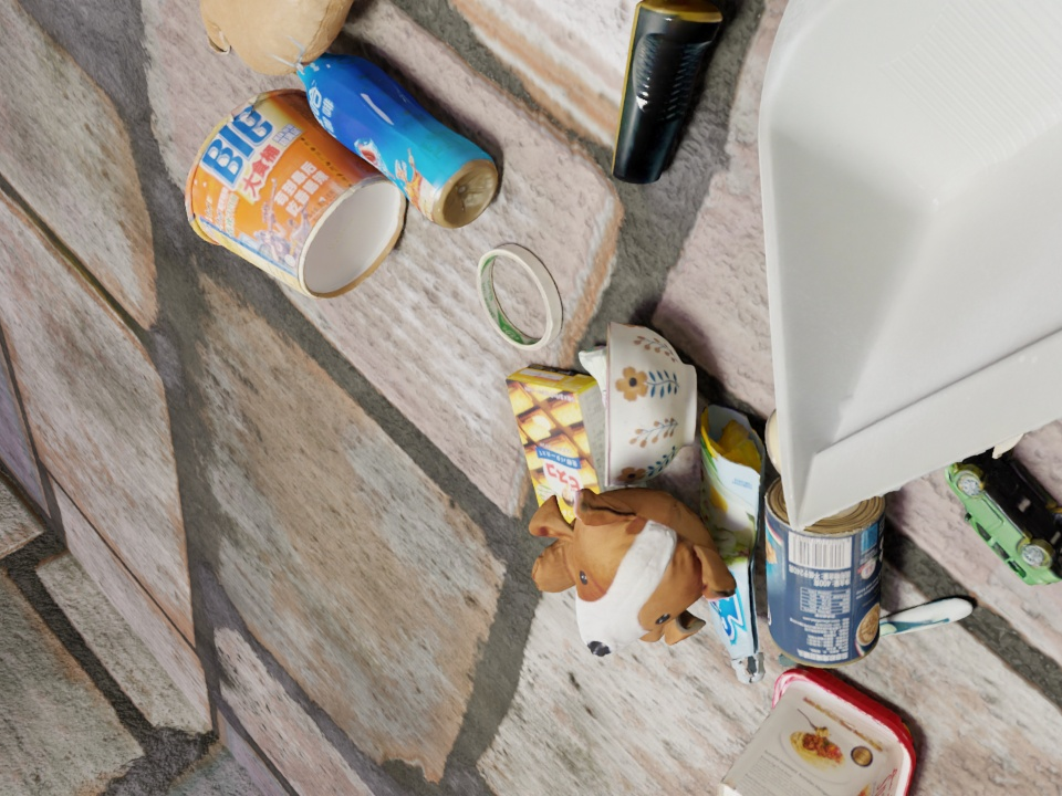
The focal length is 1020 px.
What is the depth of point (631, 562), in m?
0.640
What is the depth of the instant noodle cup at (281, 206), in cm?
83.4
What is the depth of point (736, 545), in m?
0.698
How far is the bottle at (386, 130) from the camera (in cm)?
77.8
